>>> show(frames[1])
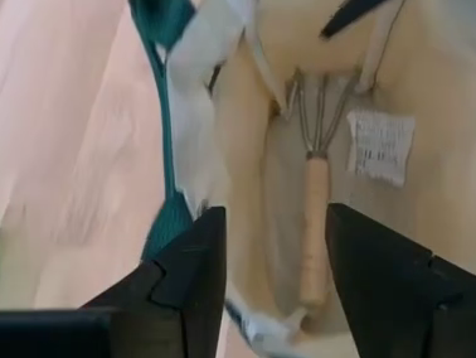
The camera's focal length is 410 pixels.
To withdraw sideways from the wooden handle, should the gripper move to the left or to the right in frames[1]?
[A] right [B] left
[B] left
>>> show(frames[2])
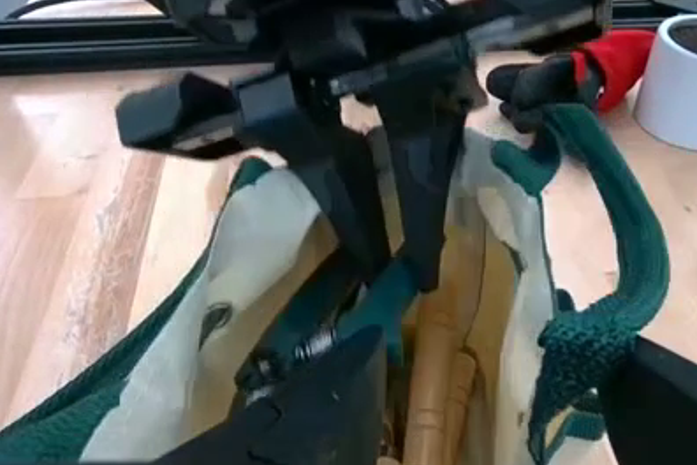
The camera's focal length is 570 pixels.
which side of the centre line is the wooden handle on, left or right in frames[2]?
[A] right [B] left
[A] right
